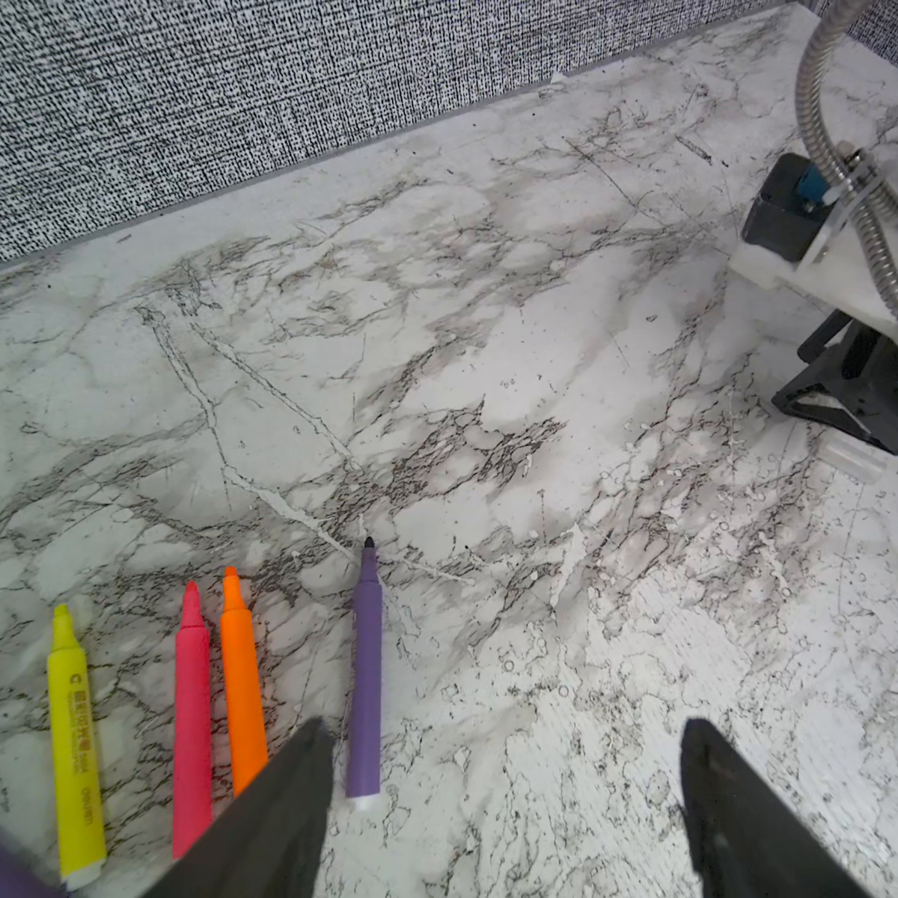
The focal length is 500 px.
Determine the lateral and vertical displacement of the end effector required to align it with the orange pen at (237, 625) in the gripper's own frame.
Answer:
Left by 13.5 cm, then down by 10.0 cm
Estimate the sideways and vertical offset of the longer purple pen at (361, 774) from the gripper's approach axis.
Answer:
Left by 6.4 cm, then down by 14.0 cm
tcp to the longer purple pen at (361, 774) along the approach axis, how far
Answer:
8.3 cm
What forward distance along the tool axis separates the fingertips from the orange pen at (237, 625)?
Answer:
13.1 cm
